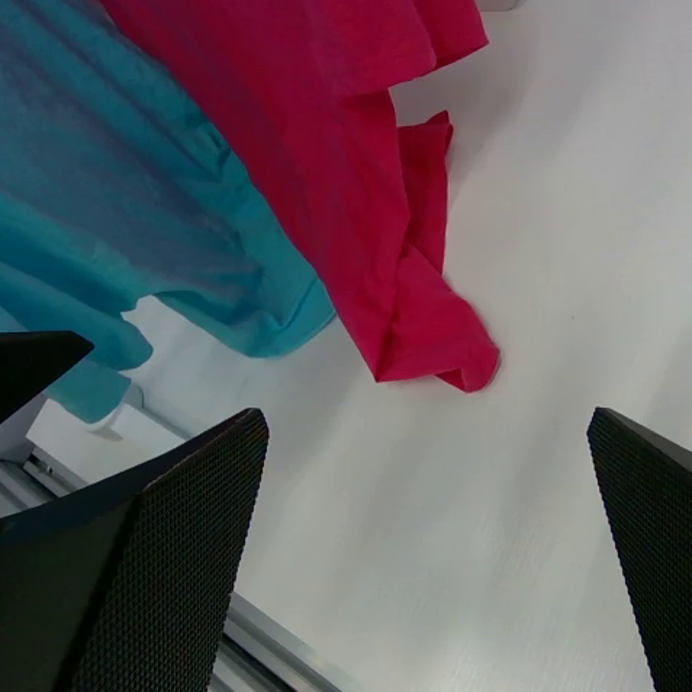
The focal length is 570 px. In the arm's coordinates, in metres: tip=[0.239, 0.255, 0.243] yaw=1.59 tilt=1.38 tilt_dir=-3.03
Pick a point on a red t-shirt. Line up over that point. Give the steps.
Red t-shirt: pixel (340, 170)
Going straight down, the gripper lands at: (607, 547)
Error right in the picture ~ -0.164 m
Error up in the picture ~ 0.314 m
Picture right, in the arm's axes = (cos(yaw), sin(yaw)) = (cos(1.59), sin(1.59)) = (-0.019, 1.000)
Picture up, in the arm's axes = (-sin(yaw), cos(yaw)) = (-1.000, -0.019)
Move = error right * picture right + error up * picture up = -0.164 * (-0.019, 1.000) + 0.314 * (-1.000, -0.019) = (-0.311, -0.170) m
Target = tip + move = (0.239, 0.255) + (-0.311, -0.170) = (-0.072, 0.085) m
Distance to move = sqrt((-0.311)**2 + (-0.170)**2) = 0.354 m
Lined up before moving (within 0.02 m)? 0.354 >= 0.02, so no
